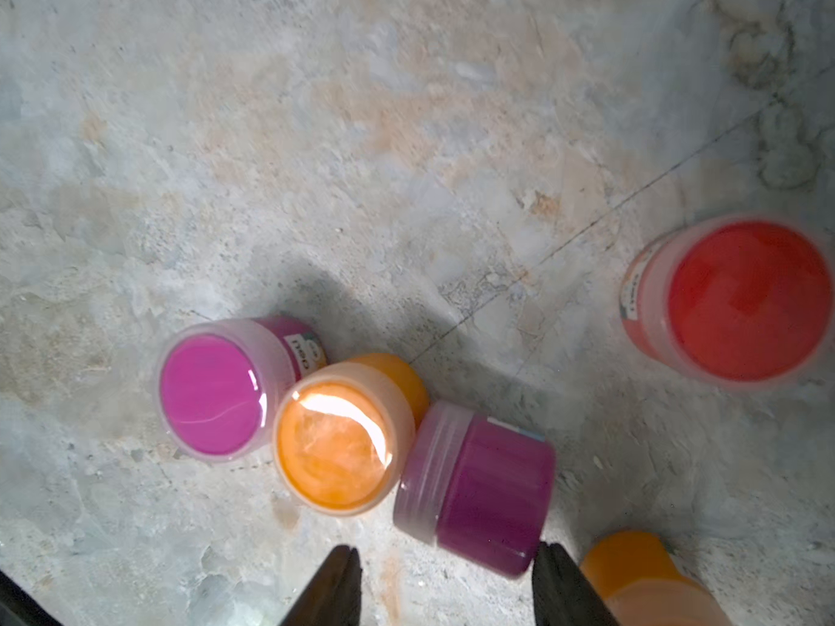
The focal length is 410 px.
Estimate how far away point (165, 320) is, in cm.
14.0
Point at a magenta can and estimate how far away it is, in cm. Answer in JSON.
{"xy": [476, 488], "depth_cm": 9.5}
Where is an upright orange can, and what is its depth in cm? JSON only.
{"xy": [334, 447], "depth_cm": 9.8}
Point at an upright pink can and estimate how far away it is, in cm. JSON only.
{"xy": [215, 394], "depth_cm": 10.2}
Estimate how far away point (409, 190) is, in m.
0.123
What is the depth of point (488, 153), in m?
0.118
